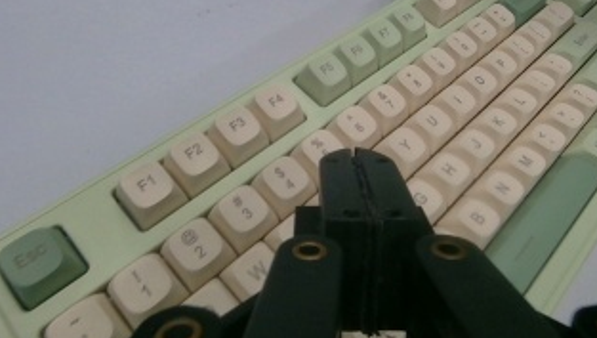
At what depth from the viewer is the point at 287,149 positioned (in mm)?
160

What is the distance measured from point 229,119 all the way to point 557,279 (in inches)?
5.16

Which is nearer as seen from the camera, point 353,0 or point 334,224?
point 334,224

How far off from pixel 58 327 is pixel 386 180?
9.8 centimetres

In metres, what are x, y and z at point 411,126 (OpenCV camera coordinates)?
(0.047, -0.018, 0.171)

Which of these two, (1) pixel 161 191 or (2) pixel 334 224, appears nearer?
(2) pixel 334 224

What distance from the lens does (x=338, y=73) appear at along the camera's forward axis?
0.174 meters

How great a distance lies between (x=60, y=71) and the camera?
0.214 metres

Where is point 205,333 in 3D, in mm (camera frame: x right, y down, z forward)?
(-13, 23, 59)

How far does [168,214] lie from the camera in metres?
0.142

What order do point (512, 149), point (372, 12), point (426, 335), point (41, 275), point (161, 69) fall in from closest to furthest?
1. point (426, 335)
2. point (41, 275)
3. point (512, 149)
4. point (161, 69)
5. point (372, 12)

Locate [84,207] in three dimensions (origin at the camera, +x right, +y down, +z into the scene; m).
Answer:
(-0.072, 0.013, 0.141)

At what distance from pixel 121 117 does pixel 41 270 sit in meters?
0.097

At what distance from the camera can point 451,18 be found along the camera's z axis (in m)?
0.213

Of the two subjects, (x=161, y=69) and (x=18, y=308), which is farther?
(x=161, y=69)

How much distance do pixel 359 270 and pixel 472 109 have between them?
5.11 inches

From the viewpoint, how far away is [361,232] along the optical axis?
0.074 meters

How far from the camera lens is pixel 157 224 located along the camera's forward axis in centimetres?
14.0

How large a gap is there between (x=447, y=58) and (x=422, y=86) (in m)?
0.024

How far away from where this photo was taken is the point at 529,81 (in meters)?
0.191

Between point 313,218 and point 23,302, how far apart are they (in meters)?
0.096

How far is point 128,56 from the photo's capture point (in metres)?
0.223

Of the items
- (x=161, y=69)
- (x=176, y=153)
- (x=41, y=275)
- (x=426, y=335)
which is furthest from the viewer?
(x=161, y=69)
